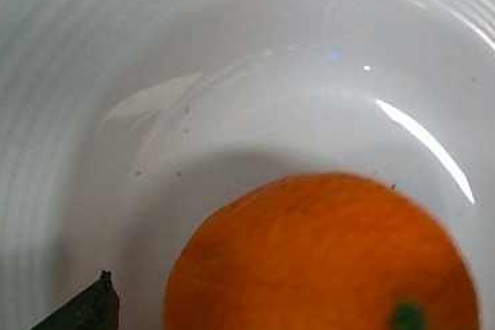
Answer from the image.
Would the orange at [323, 323] mostly fit inside a crop of the image's right half?
(1) yes (2) no
1

Which way should the gripper drift, right or left, to bump into the orange at [323, 323]?
(1) right (2) left
1

